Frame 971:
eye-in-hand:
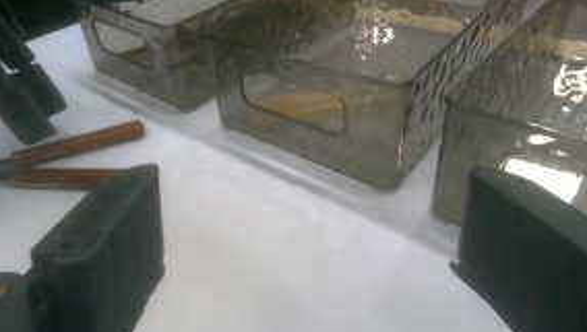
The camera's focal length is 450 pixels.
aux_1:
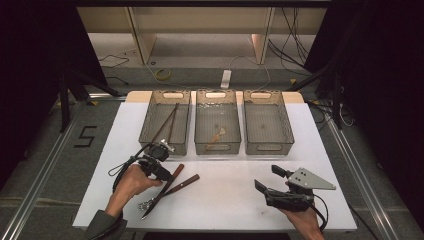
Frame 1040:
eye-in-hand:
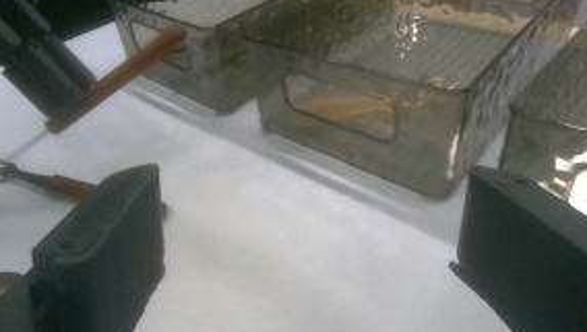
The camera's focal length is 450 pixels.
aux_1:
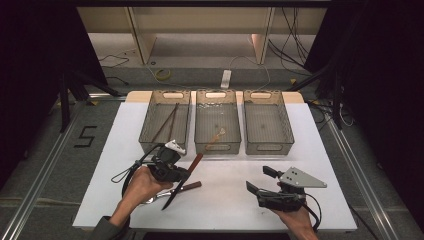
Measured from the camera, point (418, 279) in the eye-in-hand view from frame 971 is 23.3 centimeters away.
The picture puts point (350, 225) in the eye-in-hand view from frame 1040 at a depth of 26.5 centimeters.
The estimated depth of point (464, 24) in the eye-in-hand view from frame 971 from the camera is 45.7 centimeters.
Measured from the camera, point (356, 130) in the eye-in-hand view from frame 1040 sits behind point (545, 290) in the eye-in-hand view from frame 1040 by 20.9 centimeters.
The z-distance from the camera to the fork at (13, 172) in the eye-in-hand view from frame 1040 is 32.2 centimeters.
